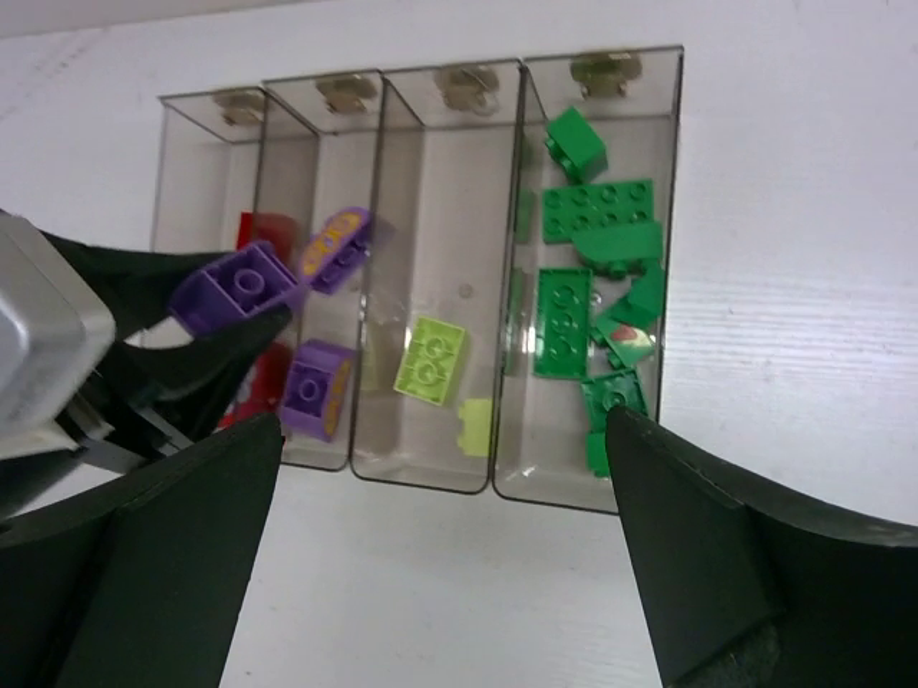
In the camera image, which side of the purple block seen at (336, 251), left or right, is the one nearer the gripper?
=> right
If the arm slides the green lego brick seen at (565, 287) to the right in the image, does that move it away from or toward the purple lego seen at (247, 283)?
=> away from
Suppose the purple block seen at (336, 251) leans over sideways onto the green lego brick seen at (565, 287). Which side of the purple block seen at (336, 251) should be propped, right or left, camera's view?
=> right
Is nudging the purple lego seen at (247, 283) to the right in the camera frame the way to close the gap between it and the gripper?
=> yes
